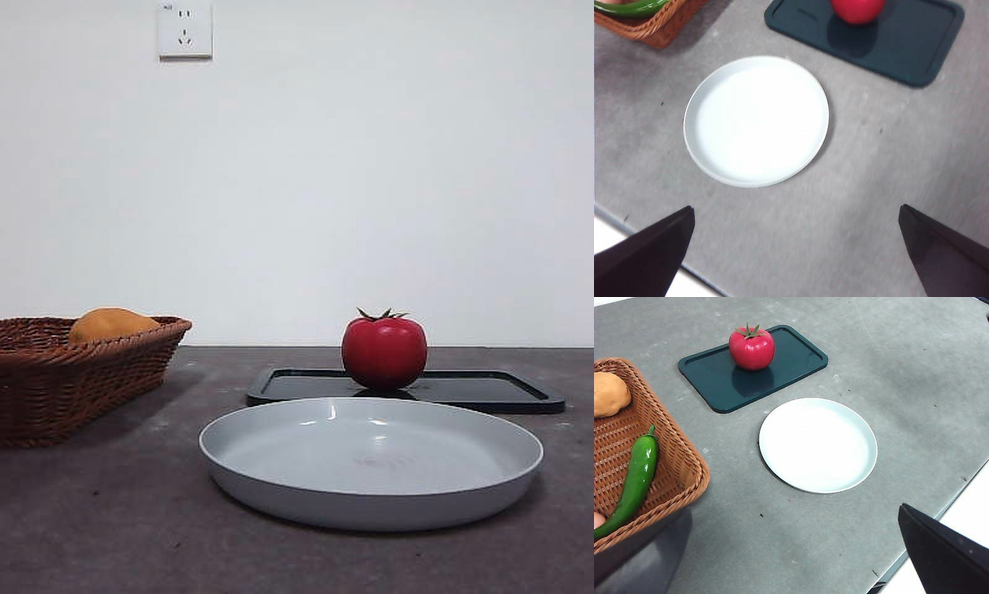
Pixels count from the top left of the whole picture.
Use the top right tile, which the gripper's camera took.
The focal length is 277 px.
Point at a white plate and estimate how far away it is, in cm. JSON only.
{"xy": [756, 120], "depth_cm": 36.7}
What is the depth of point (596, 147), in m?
0.372
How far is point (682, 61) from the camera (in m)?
0.417
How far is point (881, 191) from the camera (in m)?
0.326
